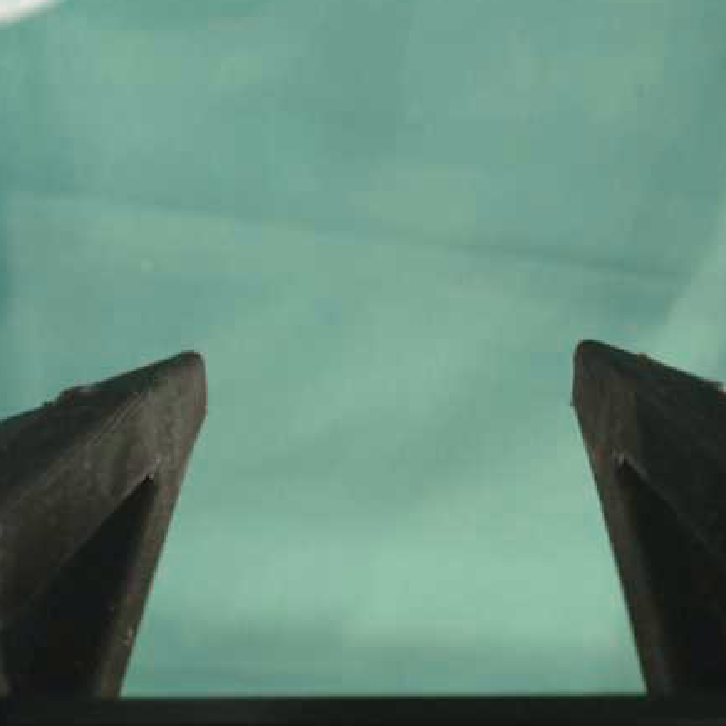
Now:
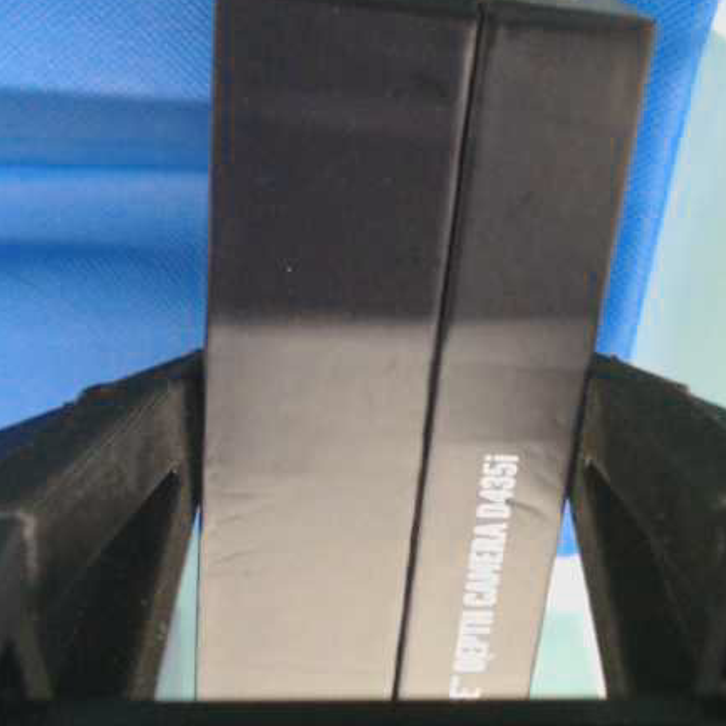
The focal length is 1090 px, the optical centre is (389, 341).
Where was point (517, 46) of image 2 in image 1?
out of view
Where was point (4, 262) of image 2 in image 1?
out of view
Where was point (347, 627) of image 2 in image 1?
out of view
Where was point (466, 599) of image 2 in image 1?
out of view
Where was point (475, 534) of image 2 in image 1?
out of view
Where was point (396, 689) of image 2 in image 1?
out of view
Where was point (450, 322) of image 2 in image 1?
out of view
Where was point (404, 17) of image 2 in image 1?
out of view
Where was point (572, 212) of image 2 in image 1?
out of view
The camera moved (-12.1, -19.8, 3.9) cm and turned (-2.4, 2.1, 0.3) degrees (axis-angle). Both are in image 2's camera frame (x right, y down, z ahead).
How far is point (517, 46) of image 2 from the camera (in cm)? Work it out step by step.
In image 1: out of view, so can't triangulate
Estimated depth ≈ 11.9 cm
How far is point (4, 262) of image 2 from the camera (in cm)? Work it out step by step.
In image 1: out of view, so can't triangulate
Estimated depth ≈ 23.3 cm
